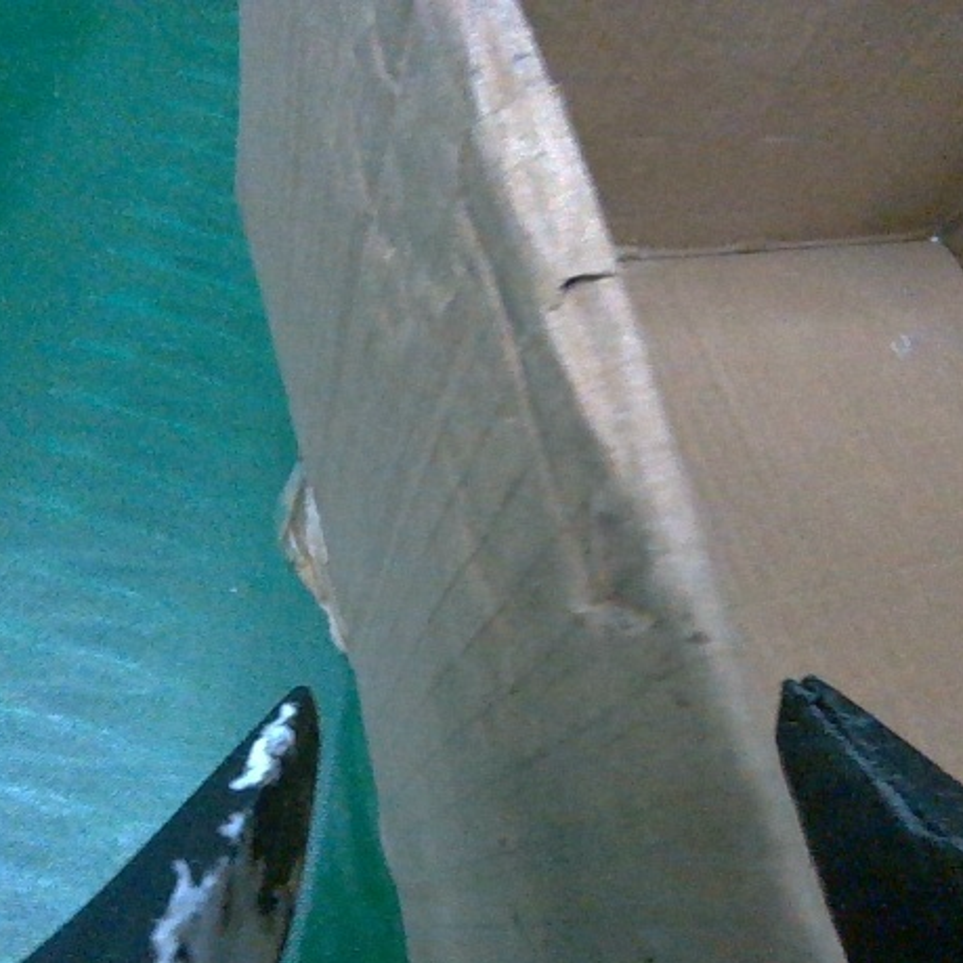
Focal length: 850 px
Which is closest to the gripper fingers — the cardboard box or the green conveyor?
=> green conveyor
